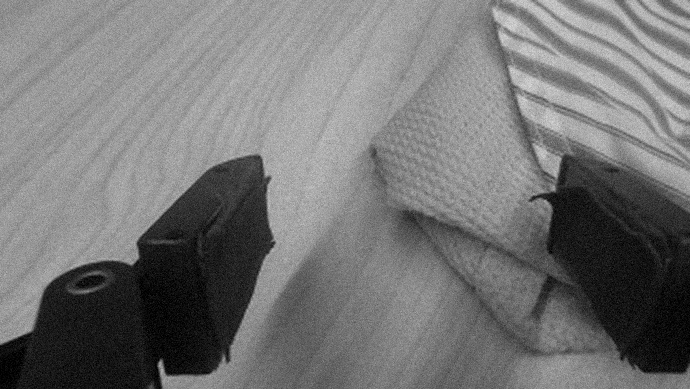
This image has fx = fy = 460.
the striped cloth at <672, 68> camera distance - 13.0 centimetres.
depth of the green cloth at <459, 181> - 10.1 centimetres.
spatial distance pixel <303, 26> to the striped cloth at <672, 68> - 11.8 centimetres.
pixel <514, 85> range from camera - 11.6 centimetres.
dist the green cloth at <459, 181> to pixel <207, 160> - 7.5 centimetres.
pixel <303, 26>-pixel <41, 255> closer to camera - Pixel <41, 255>.
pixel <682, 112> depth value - 12.2 centimetres.
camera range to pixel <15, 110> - 14.8 centimetres.
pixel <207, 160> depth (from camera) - 13.6 centimetres.
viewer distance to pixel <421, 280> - 11.6 centimetres.
